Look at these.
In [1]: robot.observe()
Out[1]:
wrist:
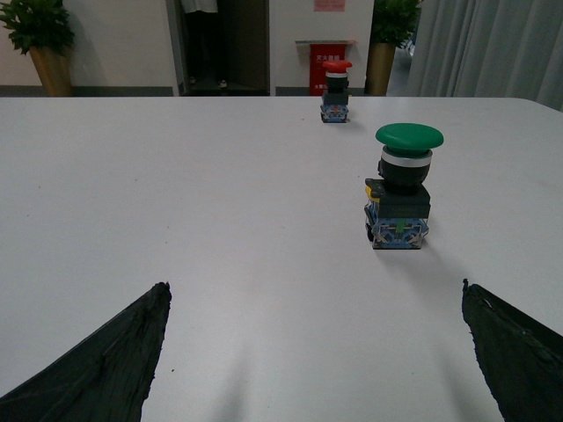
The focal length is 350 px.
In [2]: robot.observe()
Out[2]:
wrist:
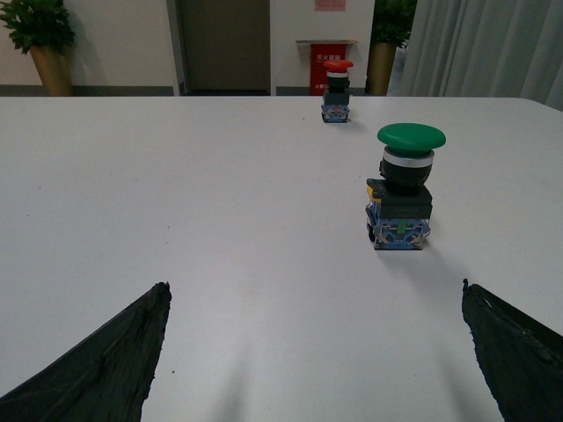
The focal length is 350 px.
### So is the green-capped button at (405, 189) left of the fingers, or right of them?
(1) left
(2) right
(2)

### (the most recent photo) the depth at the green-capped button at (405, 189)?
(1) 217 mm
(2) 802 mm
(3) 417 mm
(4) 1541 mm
(1)

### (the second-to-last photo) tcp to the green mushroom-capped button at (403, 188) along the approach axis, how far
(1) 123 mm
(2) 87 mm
(1)

